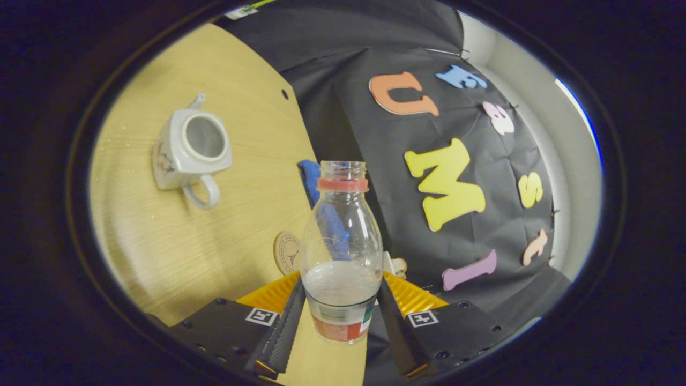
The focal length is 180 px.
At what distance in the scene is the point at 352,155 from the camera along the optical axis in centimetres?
64.0

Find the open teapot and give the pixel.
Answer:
(192, 145)

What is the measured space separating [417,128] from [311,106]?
47.9 cm

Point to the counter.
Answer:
(161, 257)

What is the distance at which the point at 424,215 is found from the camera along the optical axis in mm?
589

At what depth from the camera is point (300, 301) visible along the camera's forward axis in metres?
0.10

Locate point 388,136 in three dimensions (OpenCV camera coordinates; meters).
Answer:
(0.177, -0.275, 0.625)

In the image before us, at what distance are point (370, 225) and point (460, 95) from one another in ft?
3.29

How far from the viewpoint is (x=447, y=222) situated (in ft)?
1.86

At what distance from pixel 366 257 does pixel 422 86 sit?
0.93 meters

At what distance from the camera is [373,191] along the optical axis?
62.8 cm

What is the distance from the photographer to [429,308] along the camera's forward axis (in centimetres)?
7.2

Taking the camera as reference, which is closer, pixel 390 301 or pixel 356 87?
pixel 390 301

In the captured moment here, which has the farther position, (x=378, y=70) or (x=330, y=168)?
(x=378, y=70)

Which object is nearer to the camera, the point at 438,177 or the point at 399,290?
the point at 399,290

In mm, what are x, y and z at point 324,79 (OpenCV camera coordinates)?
(-97, -676, 660)

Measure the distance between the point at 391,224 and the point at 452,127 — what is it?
56.1 centimetres

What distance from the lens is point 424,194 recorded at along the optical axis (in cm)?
59.5

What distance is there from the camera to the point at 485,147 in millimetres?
554
